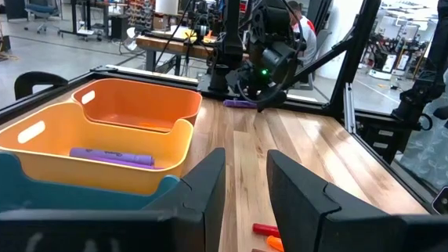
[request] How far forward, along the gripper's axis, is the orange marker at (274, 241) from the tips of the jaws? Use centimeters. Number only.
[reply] 14.0
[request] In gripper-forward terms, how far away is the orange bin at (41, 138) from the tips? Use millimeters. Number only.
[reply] 218
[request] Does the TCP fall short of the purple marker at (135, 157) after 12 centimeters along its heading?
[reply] yes
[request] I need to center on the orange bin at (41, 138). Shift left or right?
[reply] left
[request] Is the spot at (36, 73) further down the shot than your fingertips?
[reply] no
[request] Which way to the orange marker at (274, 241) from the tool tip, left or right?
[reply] right
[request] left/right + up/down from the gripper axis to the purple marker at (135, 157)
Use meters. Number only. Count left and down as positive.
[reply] [0.148, 0.126]
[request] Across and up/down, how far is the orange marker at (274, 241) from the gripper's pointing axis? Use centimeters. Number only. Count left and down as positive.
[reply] [-4.5, 19.0]
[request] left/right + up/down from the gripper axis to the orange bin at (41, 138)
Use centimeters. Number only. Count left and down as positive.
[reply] [27.0, 9.1]
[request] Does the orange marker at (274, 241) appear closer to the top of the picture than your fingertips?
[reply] no
